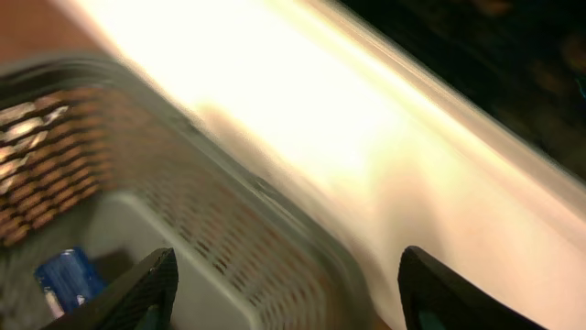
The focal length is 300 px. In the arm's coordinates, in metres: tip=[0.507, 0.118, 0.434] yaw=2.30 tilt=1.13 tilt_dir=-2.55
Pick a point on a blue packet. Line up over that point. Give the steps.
Blue packet: at (70, 280)
Where the gripper would land: below the picture
Gap right in the picture ≈ -0.192 m
Gap up in the picture ≈ 0.085 m
Picture right, in the arm's axes = (cos(yaw), sin(yaw)) = (cos(2.30), sin(2.30)) = (-0.666, 0.746)
Picture up, in the arm's axes = (-sin(yaw), cos(yaw)) = (-0.746, -0.666)
Move = gap right × picture right + gap up × picture up = -0.192 × (-0.666, 0.746) + 0.085 × (-0.746, -0.666) = (0.064, -0.200) m
Goal = tip + move = (0.507, 0.118) + (0.064, -0.200) = (0.571, -0.082) m
Distance to move = √(0.064² + (-0.200)²) = 0.210 m
Lined up before moving (within 0.02 m)? 0.210 ≥ 0.02, so no
